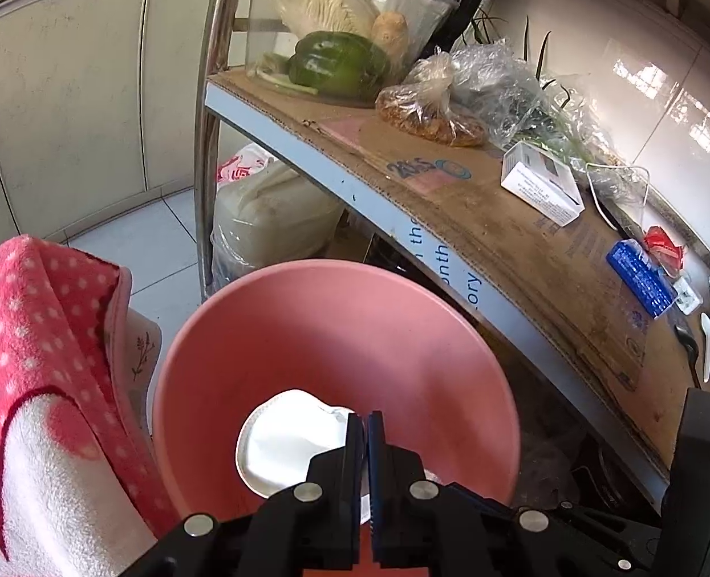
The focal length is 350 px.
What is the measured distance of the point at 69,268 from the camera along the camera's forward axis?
0.188 meters

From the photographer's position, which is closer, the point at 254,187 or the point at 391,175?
the point at 391,175

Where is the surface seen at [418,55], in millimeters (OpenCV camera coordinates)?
(69, -268, 332)

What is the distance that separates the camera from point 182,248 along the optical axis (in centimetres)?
84.8

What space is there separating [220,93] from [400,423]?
1.408 ft

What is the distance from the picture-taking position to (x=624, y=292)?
9.30 inches

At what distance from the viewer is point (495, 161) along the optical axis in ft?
1.057

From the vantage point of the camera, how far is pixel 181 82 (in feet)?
2.360

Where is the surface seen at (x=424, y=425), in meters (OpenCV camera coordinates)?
(0.064, 0.125, 0.301)

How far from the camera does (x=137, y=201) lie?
87.4 cm

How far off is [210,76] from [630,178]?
1.906 feet

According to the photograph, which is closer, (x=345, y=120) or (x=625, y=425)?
(x=625, y=425)

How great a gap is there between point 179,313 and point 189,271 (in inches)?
5.07

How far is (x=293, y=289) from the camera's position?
0.256m

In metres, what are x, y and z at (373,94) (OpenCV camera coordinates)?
(0.018, -0.209, 0.336)

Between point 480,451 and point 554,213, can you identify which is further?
point 554,213

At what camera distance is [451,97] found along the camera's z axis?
13.17 inches

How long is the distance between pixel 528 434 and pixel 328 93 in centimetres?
45.1

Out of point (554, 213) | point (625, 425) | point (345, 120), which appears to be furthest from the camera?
point (345, 120)

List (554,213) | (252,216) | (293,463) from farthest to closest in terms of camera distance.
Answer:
(252,216) → (554,213) → (293,463)

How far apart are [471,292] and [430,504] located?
193mm

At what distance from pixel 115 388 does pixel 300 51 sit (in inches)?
13.96

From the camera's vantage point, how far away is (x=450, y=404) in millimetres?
269
